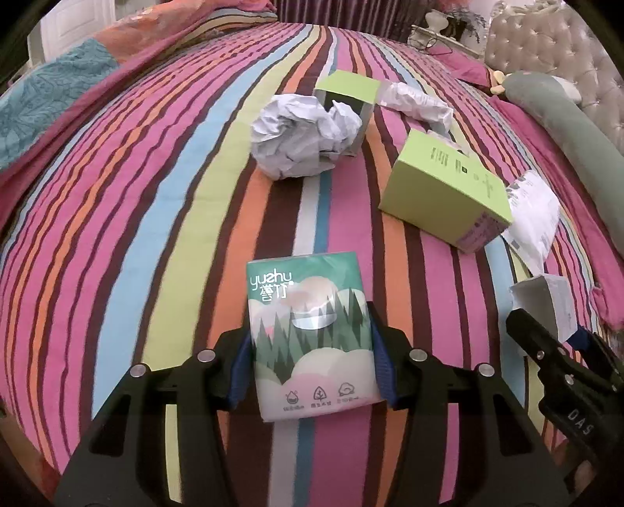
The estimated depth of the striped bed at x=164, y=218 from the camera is 14.9 cm.
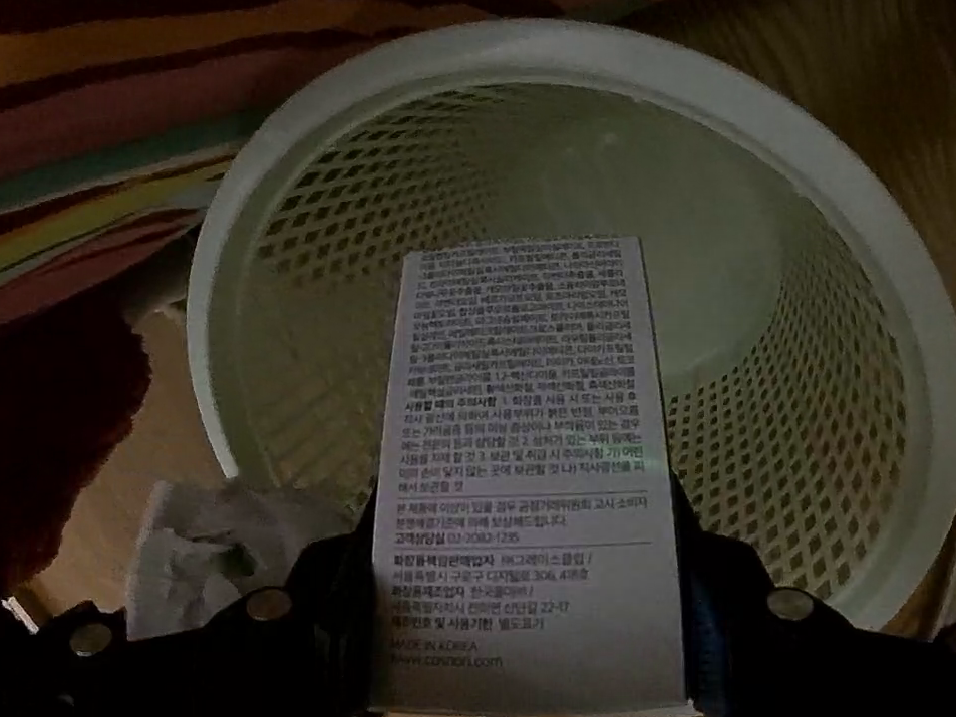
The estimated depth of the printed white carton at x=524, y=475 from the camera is 9.1 cm.
